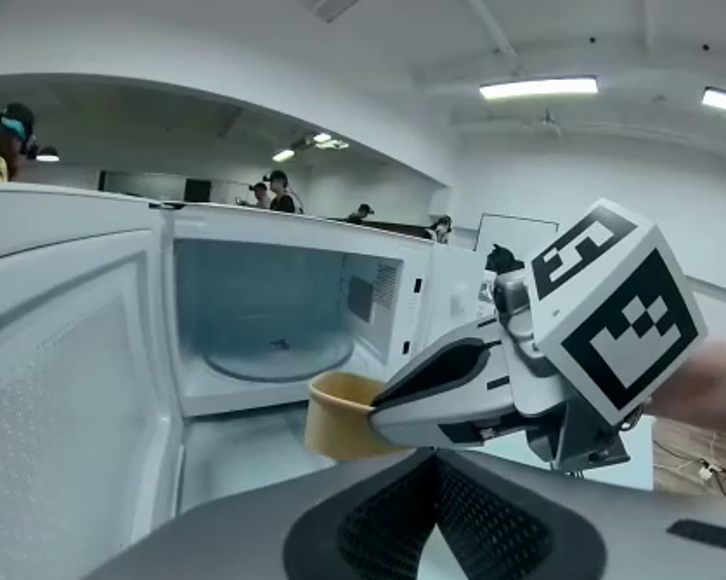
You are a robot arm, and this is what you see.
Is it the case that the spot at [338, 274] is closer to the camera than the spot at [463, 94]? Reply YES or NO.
YES
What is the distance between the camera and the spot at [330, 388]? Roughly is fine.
Looking through the camera, the spot at [330, 388] is about 0.21 m away.
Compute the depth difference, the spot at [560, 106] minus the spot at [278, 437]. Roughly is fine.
The depth of the spot at [560, 106] exceeds that of the spot at [278, 437] by 2.03 m.
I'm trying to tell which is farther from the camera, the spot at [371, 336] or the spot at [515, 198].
Between the spot at [515, 198] and the spot at [371, 336], the one that lies farther from the camera is the spot at [515, 198].
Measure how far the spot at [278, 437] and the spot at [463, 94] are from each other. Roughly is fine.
Between the spot at [278, 437] and the spot at [463, 94], the distance is 4.11 m.
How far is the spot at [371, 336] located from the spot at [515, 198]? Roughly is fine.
From the spot at [371, 336] to the spot at [515, 198] it is 3.65 m.
